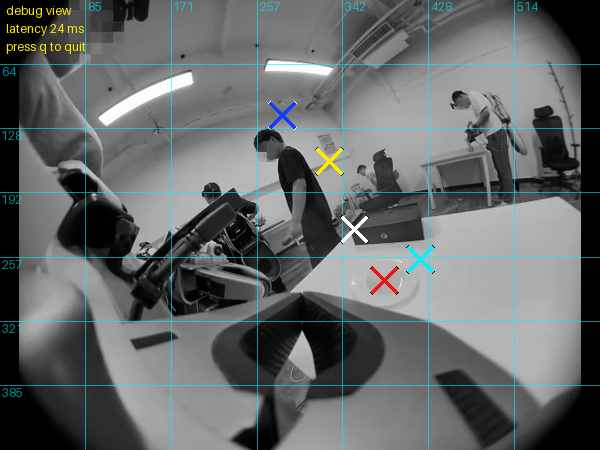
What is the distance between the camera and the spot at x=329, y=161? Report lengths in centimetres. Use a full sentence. Measured from the camera, the spot at x=329, y=161 is 298.0 cm away.
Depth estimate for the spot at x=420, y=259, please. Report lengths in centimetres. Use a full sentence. From the viewpoint of this photo, the spot at x=420, y=259 is 27.3 cm away.
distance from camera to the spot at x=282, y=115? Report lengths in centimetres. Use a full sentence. The spot at x=282, y=115 has a depth from the camera of 252.1 cm.
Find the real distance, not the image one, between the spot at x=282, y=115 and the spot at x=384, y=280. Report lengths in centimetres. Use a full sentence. Going straight from the spot at x=282, y=115 to the spot at x=384, y=280 covers 335.0 cm.
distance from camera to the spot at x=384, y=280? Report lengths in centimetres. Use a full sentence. The estimated depth of the spot at x=384, y=280 from the camera is 27.8 cm.
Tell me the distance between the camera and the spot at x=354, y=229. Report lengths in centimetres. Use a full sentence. The spot at x=354, y=229 has a depth from the camera of 47.0 cm.
